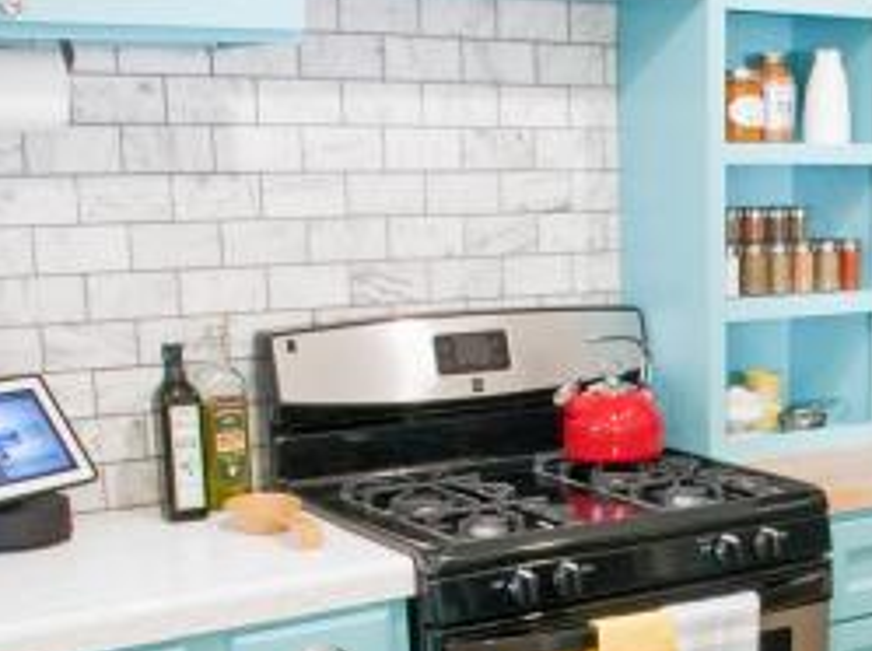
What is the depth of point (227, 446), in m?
2.174
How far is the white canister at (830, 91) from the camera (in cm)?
257.4
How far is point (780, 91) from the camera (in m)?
2.543
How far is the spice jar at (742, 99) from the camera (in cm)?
253.3
